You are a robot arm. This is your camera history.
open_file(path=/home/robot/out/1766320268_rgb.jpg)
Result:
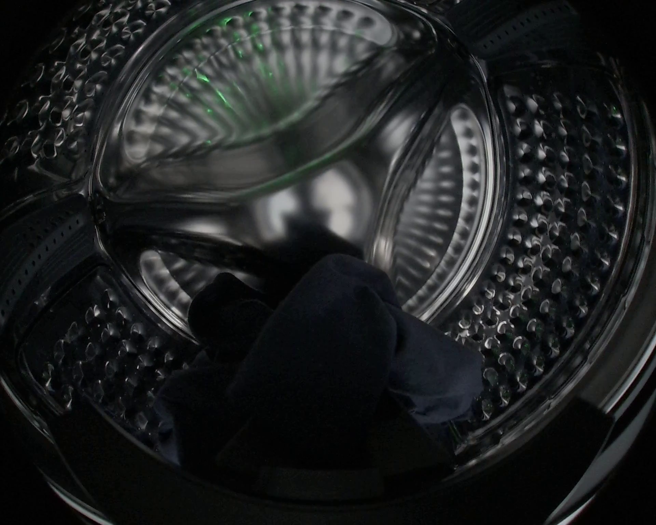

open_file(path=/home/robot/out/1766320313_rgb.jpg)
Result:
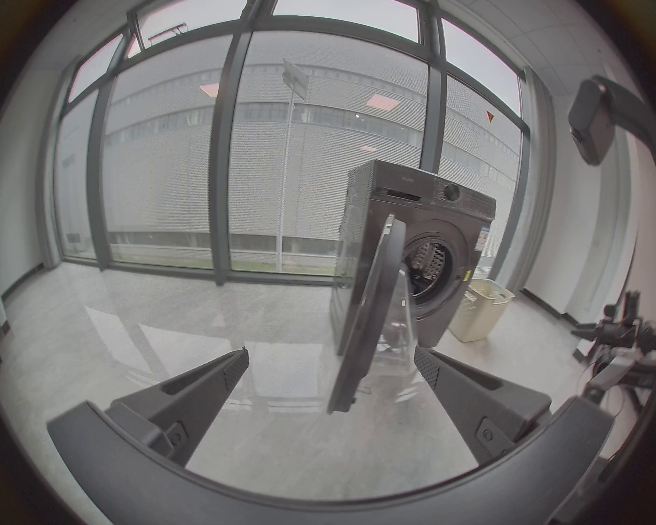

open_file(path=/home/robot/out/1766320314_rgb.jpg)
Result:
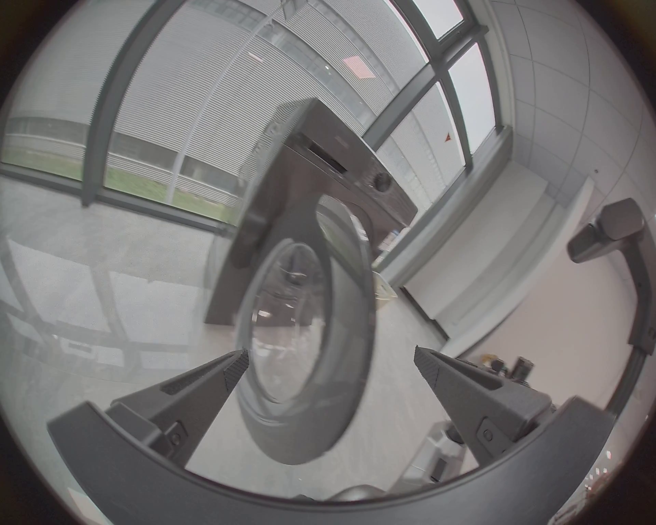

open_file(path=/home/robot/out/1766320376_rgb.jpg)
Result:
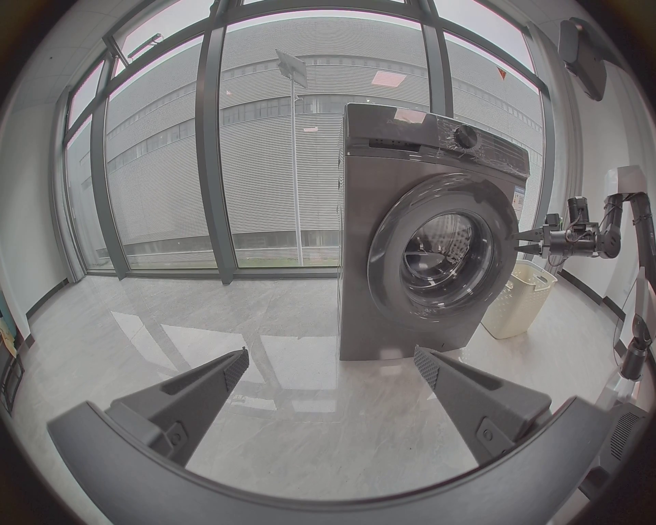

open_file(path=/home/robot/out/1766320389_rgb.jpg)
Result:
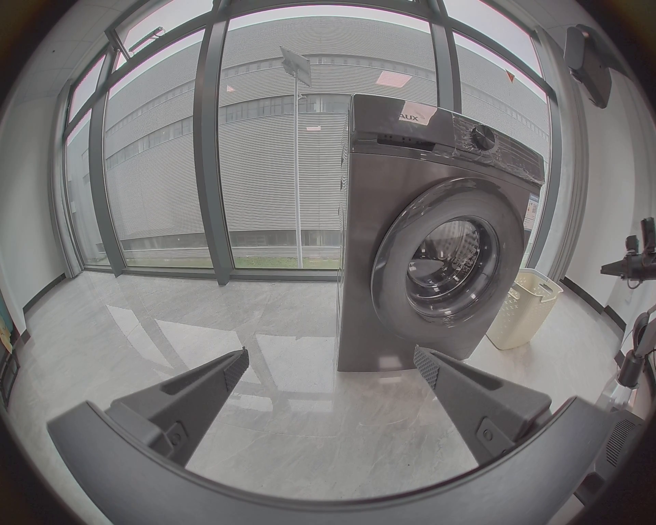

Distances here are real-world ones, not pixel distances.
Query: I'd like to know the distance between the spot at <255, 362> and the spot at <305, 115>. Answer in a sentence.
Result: The real-world distance between the spot at <255, 362> and the spot at <305, 115> is approximately 1282 mm.
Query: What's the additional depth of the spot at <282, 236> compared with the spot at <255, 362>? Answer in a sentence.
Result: Compared with the spot at <255, 362>, the spot at <282, 236> is farther from the lens by 530 mm.
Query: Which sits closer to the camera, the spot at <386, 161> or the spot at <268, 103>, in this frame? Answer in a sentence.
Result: In this photo, of the spot at <386, 161> and the spot at <268, 103>, the one closer to the camera is the spot at <386, 161>.
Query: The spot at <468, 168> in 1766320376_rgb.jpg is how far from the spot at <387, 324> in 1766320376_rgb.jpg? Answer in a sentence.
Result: A string stretched from the spot at <387, 324> in 1766320376_rgb.jpg to the spot at <468, 168> in 1766320376_rgb.jpg would measure 515 mm.
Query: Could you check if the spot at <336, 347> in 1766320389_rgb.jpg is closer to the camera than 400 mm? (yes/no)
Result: no
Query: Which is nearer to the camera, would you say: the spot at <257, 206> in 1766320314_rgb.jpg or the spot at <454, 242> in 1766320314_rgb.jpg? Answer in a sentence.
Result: Of the spot at <257, 206> in 1766320314_rgb.jpg and the spot at <454, 242> in 1766320314_rgb.jpg, the one in front from the camera's view is the spot at <257, 206> in 1766320314_rgb.jpg.
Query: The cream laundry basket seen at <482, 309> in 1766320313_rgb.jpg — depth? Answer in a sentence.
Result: Measured from the camera, the cream laundry basket seen at <482, 309> in 1766320313_rgb.jpg is 791 mm away.
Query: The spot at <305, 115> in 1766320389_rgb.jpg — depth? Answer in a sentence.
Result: The camera depth at the spot at <305, 115> in 1766320389_rgb.jpg is 837 mm.
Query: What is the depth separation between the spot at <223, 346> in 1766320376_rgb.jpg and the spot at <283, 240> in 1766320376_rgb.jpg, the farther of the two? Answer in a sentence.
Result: From the viewpoint, the spot at <283, 240> in 1766320376_rgb.jpg is farther than the spot at <223, 346> in 1766320376_rgb.jpg by approximately 526 mm.
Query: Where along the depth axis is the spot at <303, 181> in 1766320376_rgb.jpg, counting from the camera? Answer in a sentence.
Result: The range from the camera to the spot at <303, 181> in 1766320376_rgb.jpg is 1059 mm.
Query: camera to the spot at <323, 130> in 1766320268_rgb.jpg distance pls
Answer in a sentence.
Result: Seen from the camera, the spot at <323, 130> in 1766320268_rgb.jpg lies at a depth of 102 mm.
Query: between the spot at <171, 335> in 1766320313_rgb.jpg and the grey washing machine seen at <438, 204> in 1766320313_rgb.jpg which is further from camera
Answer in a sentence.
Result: Comparing the grey washing machine seen at <438, 204> in 1766320313_rgb.jpg and the spot at <171, 335> in 1766320313_rgb.jpg, the more distant object is the spot at <171, 335> in 1766320313_rgb.jpg.
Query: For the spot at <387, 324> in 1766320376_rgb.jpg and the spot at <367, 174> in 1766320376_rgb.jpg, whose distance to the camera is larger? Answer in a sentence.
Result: Between the spot at <387, 324> in 1766320376_rgb.jpg and the spot at <367, 174> in 1766320376_rgb.jpg, the more distant from the lens is the spot at <387, 324> in 1766320376_rgb.jpg.
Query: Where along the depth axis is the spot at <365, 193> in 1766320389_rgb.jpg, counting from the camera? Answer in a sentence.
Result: The camera depth at the spot at <365, 193> in 1766320389_rgb.jpg is 337 mm.
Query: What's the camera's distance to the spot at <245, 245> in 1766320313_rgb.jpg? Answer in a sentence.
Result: Looking through the camera, the spot at <245, 245> in 1766320313_rgb.jpg is about 1279 mm away.
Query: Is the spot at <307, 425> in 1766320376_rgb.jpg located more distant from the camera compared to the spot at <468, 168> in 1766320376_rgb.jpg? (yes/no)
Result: yes
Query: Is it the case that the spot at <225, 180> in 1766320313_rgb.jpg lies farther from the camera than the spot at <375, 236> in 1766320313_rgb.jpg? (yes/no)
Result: yes
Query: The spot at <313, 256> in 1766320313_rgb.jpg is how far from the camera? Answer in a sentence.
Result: The distance from the camera to the spot at <313, 256> in 1766320313_rgb.jpg comes out to 1379 mm.
